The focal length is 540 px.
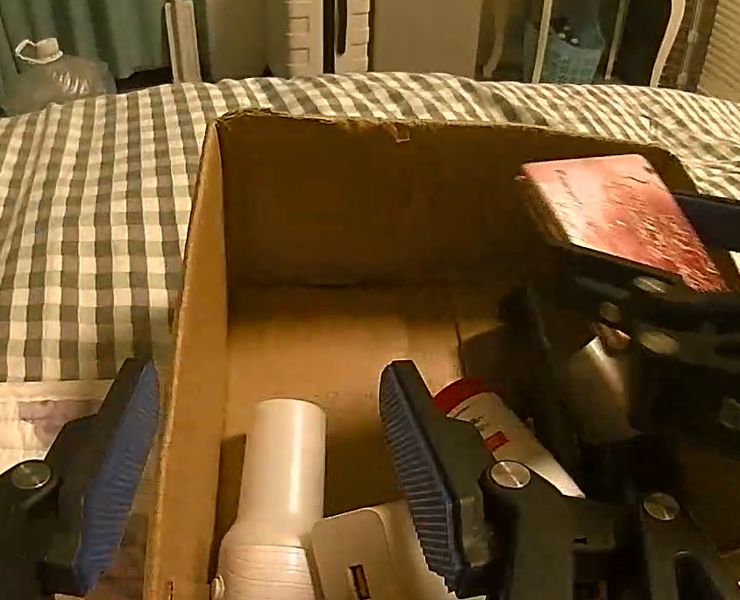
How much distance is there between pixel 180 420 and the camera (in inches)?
5.00

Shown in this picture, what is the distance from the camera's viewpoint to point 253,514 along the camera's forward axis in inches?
7.13

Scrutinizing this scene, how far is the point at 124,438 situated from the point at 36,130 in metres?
0.35

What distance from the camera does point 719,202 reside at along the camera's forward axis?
168 millimetres

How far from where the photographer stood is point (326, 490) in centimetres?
21.6

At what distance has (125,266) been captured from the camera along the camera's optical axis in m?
0.26

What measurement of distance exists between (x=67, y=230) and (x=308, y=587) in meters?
0.23

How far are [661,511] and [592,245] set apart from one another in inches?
3.78

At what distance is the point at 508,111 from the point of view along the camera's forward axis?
0.40m

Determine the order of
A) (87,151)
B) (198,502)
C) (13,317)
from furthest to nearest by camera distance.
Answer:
(87,151) → (13,317) → (198,502)

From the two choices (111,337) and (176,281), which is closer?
(111,337)

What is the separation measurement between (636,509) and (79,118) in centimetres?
40.7

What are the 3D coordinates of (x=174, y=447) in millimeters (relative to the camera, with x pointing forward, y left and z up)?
(118, 44, -36)

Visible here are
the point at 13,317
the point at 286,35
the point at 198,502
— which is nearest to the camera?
the point at 198,502

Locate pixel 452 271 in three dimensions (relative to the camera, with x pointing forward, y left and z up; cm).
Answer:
(27.4, -4.3, 1.4)

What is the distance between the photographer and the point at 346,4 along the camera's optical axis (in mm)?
1440

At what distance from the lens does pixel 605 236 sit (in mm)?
159

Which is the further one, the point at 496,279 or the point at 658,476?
the point at 496,279

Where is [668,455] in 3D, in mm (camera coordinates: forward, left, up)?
(211, -137, -73)

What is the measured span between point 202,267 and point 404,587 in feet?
0.39

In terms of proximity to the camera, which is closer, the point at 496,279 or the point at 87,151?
the point at 496,279

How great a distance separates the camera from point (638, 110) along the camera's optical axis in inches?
18.71

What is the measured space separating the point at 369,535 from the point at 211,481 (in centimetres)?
6.2
